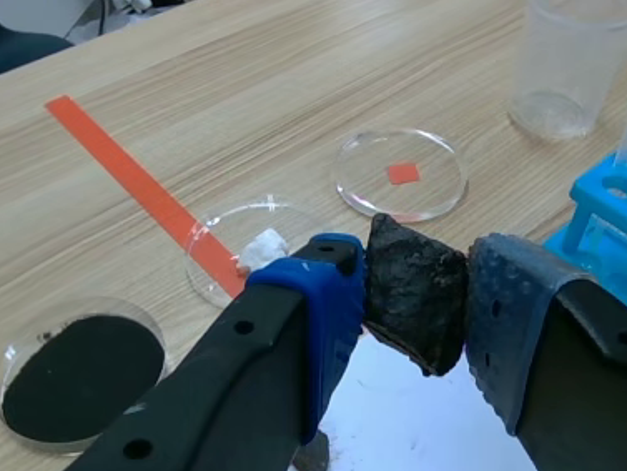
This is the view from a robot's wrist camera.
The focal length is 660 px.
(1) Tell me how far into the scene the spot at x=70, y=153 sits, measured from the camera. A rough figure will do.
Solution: 18 in
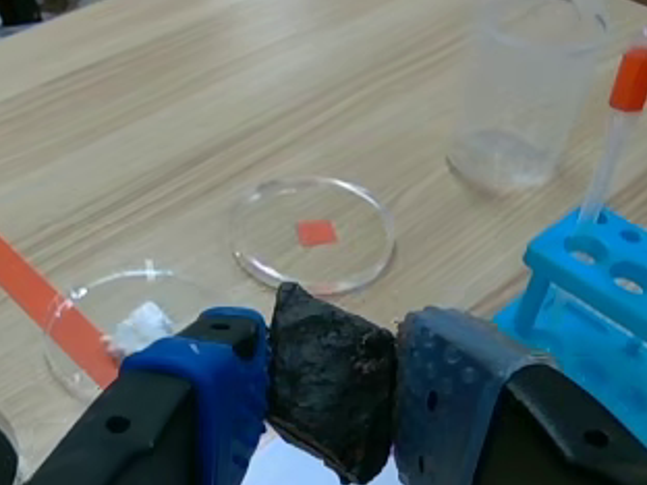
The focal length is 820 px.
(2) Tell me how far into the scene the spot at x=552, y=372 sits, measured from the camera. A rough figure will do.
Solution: 5 in
